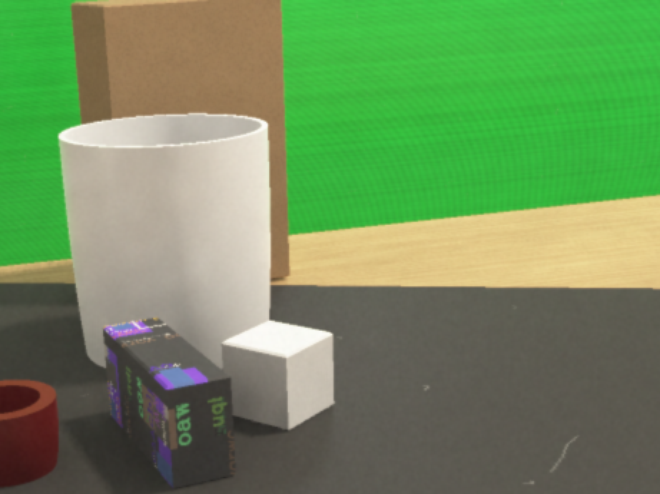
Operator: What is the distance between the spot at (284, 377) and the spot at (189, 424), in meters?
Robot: 0.05
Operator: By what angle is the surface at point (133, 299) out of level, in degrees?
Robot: 87
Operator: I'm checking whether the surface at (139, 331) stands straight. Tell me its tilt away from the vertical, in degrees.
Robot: 90
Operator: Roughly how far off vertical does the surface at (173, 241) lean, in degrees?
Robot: 1
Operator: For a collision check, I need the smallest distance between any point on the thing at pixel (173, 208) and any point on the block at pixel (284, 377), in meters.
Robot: 0.03
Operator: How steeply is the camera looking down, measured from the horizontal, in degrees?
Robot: 15
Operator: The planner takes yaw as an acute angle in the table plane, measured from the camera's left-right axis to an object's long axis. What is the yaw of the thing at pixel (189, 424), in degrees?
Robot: 63
